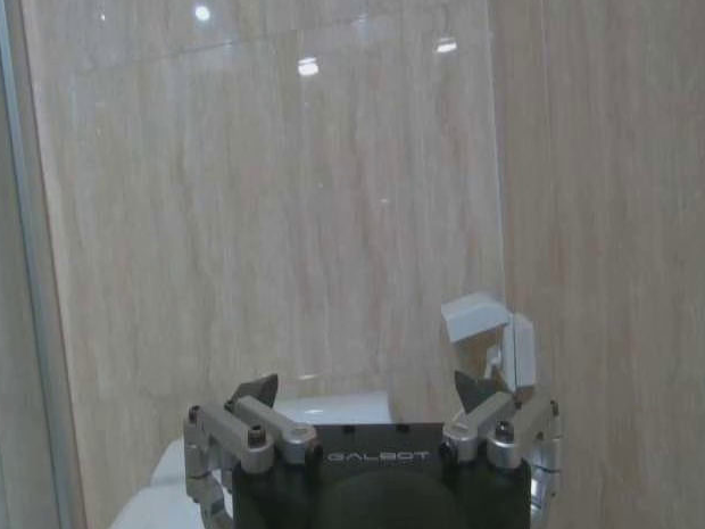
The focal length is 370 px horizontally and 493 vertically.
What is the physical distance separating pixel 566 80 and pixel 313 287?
551 millimetres

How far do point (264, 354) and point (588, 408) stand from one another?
2.066ft

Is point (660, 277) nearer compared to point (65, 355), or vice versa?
point (660, 277)

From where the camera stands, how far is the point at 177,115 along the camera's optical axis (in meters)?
0.836

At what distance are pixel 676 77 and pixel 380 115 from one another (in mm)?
536

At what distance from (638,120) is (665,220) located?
8.4 cm

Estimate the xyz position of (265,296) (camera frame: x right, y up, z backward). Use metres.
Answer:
(-0.198, -0.054, -0.841)

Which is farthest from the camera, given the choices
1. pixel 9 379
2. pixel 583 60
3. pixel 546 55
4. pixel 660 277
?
pixel 9 379

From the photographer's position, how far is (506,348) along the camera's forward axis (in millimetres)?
676

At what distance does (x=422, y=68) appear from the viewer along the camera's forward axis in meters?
0.791

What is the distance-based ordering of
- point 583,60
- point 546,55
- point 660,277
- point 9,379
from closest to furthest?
point 660,277
point 583,60
point 546,55
point 9,379

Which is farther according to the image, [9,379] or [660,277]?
[9,379]

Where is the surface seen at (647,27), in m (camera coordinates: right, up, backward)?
(0.286, 0.172, -0.361)

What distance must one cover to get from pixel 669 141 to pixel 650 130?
0.081ft

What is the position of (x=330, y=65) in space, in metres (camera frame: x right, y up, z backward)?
(-0.049, 0.322, -0.804)

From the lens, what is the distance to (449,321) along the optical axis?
67.7 cm

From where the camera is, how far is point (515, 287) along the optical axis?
73.8 cm

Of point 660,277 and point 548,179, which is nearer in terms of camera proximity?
point 660,277

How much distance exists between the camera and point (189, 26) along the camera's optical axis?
0.828 meters

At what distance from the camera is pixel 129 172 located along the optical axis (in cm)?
85.2

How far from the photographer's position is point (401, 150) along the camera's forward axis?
802 mm

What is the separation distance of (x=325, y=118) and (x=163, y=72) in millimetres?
379

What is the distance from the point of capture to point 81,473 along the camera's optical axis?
90.6 cm
